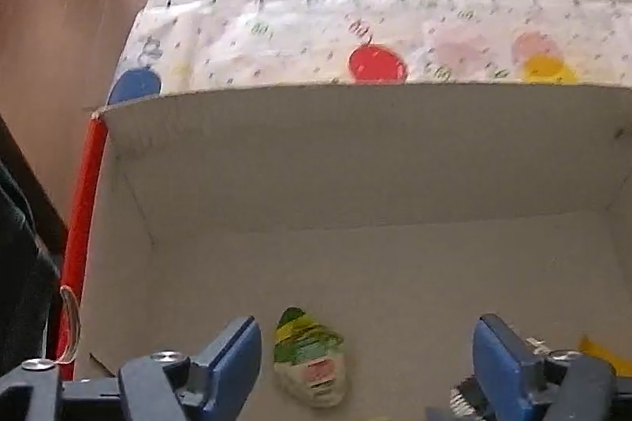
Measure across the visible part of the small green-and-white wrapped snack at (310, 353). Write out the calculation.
Actual span ≈ 4.6 cm
Edges: (310, 315), (310, 407)
Span in pixels = 407 - 315 = 92 px
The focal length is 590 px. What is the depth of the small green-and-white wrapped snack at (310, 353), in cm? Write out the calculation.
Distance from the camera = focal length · actual span / span in pixels = 590 · 4.6 / 92 = 29.5 cm
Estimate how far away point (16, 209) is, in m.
0.525
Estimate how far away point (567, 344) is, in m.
0.297
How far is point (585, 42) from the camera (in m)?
0.445
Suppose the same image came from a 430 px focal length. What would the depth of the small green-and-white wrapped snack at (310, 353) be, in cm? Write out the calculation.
Distance from the camera = focal length · actual span / span in pixels = 430 · 4.6 / 92 = 21.5 cm
